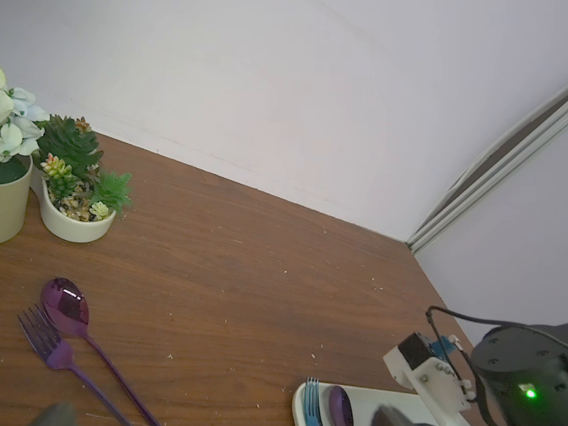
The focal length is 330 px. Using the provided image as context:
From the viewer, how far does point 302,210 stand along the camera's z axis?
759 mm

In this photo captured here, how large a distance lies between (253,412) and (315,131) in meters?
0.464

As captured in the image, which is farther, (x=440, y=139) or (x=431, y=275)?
(x=431, y=275)

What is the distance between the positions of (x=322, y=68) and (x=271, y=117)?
110mm

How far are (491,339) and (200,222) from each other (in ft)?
1.227

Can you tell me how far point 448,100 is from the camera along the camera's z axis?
2.356 feet

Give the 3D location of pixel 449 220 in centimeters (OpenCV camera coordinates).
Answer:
(38.0, 1.7, 88.7)

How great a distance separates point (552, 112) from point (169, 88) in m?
0.737

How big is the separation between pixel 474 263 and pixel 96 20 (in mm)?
861

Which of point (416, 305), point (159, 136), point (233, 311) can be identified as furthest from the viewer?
point (416, 305)

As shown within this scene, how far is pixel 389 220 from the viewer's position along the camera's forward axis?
0.878m

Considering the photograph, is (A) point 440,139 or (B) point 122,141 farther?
(A) point 440,139

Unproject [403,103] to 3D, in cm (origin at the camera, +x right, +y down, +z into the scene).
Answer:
(21.4, -19.1, 68.7)

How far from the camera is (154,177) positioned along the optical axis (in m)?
0.518

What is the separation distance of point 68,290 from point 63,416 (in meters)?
0.264

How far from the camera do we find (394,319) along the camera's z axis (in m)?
0.674

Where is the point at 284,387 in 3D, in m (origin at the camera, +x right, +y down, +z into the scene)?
(-0.003, 0.199, 0.409)

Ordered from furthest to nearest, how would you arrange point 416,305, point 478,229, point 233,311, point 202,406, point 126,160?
1. point 478,229
2. point 416,305
3. point 126,160
4. point 233,311
5. point 202,406

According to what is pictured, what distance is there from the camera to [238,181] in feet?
2.178

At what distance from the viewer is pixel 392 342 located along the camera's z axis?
0.611 meters

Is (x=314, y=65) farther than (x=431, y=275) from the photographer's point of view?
No

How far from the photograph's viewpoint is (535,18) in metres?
0.658

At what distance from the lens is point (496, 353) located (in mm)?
268
